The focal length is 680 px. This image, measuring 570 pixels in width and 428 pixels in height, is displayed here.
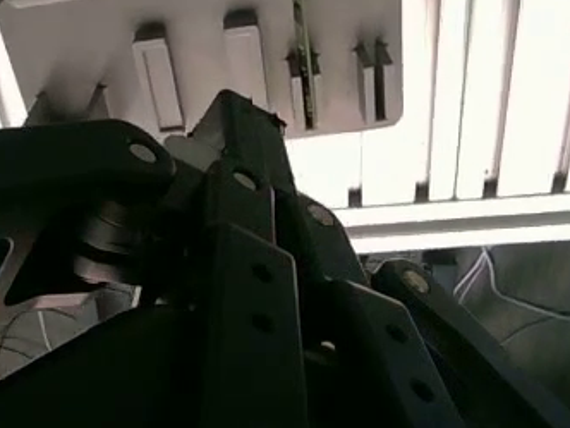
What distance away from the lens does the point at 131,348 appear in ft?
0.270

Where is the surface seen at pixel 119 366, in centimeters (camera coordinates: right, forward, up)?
(-1.9, 7.9, -1.8)

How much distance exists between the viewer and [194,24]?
34.3 centimetres

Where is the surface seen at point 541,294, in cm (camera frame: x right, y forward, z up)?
(57.3, 163.2, -17.9)

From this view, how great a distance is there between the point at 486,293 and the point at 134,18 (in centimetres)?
140.6

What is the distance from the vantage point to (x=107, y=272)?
111mm

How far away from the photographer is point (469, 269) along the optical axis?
1.572m

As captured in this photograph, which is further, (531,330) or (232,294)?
(531,330)

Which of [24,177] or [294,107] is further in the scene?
[294,107]

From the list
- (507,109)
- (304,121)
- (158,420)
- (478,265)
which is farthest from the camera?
(478,265)

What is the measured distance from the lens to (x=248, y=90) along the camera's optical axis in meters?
0.356

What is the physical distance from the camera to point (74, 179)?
100mm

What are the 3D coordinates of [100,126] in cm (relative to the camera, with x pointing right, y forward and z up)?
(-3.2, 11.3, 1.5)

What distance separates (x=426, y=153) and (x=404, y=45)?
2.80 inches

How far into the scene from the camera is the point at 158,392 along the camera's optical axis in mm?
79

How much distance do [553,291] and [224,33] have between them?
4.802 ft

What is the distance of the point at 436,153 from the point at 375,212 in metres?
0.051

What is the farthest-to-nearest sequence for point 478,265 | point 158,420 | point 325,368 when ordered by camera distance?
point 478,265, point 325,368, point 158,420

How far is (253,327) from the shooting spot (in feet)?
0.285

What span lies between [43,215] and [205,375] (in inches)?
1.58

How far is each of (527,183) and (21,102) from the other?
0.981 ft

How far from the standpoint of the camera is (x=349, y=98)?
1.224 feet

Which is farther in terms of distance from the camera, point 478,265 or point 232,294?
point 478,265
